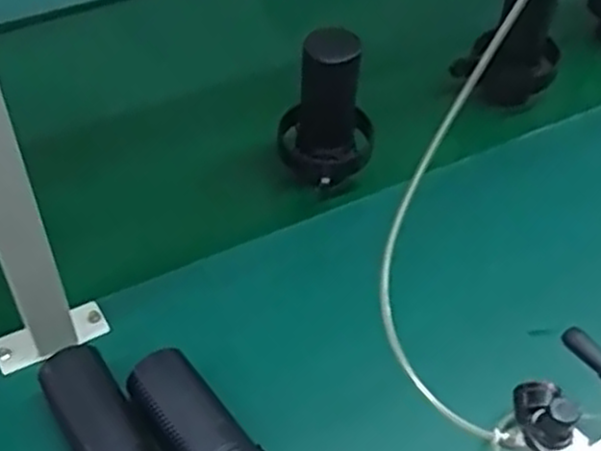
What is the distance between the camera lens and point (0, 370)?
61.5 cm

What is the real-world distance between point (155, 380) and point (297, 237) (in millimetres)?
243

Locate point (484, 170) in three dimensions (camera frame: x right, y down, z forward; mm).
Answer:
(195, -56, 825)

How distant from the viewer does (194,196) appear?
0.801 meters

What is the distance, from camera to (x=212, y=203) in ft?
2.683

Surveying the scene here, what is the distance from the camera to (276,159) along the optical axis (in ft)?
2.740

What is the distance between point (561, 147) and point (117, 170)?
51.4 centimetres

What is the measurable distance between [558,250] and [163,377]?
16.76 inches

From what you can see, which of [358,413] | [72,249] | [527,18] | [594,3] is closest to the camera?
[358,413]

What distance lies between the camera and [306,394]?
0.645 metres

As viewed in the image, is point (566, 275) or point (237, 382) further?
point (566, 275)

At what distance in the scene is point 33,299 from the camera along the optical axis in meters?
0.750

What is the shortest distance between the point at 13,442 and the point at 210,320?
20.3cm

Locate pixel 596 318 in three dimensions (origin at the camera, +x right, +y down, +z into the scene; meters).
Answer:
(0.277, 0.089, 0.717)

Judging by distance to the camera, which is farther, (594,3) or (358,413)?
(594,3)

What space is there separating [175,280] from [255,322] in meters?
0.087

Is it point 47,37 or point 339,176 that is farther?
point 47,37

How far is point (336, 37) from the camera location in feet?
2.317

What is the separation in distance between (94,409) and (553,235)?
0.493m

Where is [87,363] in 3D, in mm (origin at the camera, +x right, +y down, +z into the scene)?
(-169, 110, 570)

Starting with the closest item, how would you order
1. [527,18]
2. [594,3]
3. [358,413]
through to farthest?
[358,413], [527,18], [594,3]

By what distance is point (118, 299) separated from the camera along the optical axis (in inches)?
27.28

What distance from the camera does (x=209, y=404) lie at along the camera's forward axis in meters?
0.554
